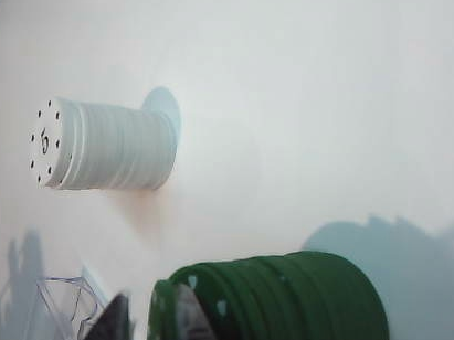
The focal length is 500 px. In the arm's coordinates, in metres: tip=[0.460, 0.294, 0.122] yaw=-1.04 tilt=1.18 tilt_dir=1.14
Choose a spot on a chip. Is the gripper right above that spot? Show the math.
Chip: pixel (164, 321)
Where the gripper would land: (290, 291)
Gap right in the picture ≈ -0.028 m
Gap up in the picture ≈ -0.008 m
Picture right, in the arm's axes = (cos(yaw), sin(yaw)) = (cos(-1.04), sin(-1.04)) = (0.506, -0.862)
Picture up, in the arm's axes = (-sin(yaw), cos(yaw)) = (0.862, 0.506)
Move = gap right * picture right + gap up * picture up = -0.028 * (0.506, -0.862) + (-0.008) * (0.862, 0.506) = (-0.021, 0.020) m
Goal = tip + move = (0.460, 0.294) + (-0.021, 0.020) = (0.439, 0.314) m
Length of the move = sqrt((-0.021)^2 + 0.020^2) = 0.029 m
Lined up (within 0.02 m)? 0.029 >= 0.02, so no
